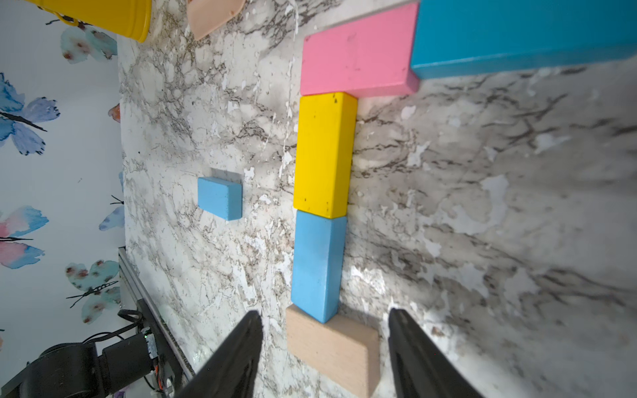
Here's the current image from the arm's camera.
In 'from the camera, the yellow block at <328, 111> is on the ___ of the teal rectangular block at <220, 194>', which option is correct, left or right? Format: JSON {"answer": "right"}
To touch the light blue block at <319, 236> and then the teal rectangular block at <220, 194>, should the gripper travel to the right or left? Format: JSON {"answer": "left"}
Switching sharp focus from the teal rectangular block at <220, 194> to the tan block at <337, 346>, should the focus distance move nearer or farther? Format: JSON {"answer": "nearer"}
